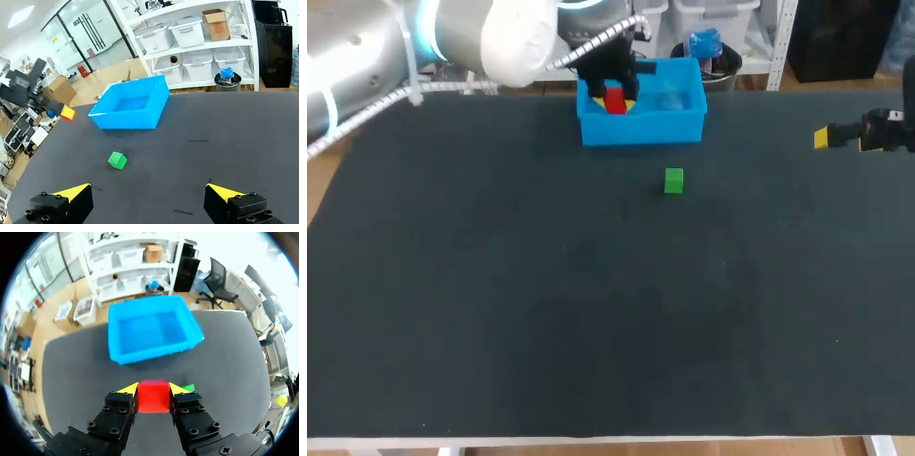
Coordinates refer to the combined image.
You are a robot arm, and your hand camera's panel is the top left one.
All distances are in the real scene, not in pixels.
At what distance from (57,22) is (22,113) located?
2621mm

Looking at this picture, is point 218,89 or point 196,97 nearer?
point 196,97

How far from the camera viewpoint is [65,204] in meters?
0.065

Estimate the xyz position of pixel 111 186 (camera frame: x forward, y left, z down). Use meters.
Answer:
(0.327, 0.090, 0.170)

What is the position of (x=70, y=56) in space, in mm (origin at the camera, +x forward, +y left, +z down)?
(4082, 2359, -1721)

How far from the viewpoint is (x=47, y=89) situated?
297.4 centimetres

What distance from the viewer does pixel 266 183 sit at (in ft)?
0.635

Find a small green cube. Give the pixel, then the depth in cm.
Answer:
[117,159], 34.8 cm

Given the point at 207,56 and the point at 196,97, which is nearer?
the point at 196,97

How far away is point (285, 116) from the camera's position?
268 millimetres

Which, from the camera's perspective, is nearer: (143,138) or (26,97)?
(26,97)

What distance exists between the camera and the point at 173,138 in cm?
36.6

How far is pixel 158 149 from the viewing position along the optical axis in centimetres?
35.8

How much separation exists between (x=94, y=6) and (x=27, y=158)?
12.111 feet

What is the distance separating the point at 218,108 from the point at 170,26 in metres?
1.163

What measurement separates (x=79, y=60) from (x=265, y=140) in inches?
187.25

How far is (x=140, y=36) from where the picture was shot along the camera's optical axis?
1377 millimetres

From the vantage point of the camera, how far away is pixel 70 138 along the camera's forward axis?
569mm
